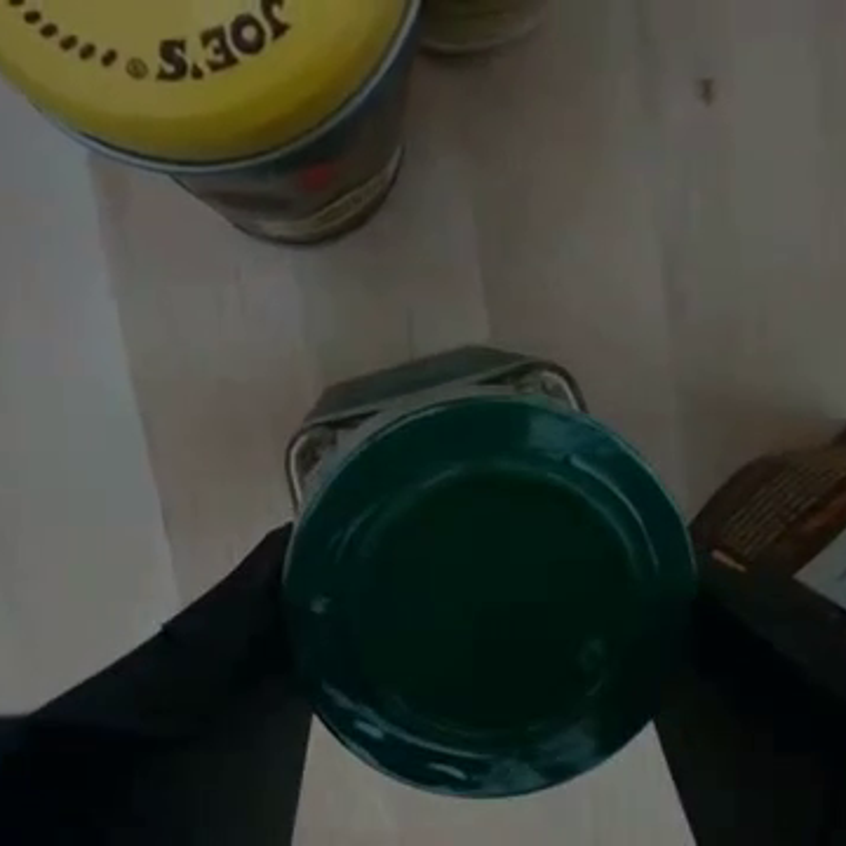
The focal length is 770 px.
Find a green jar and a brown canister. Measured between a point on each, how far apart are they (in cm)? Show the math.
Green jar: pixel (487, 583), depth ≈ 7.8 cm
Brown canister: pixel (238, 95), depth ≈ 7.4 cm
Difference in the image plane ≈ 5.4 cm
Depth difference = 7.8 - 7.4 = 0.4 cm
Straight-line distance = √(difference in the image plane² + depth difference²) = √(5.4² + 0.4²) = 5.4 cm
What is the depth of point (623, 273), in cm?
18.1
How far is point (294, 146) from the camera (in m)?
0.082
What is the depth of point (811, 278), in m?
0.182
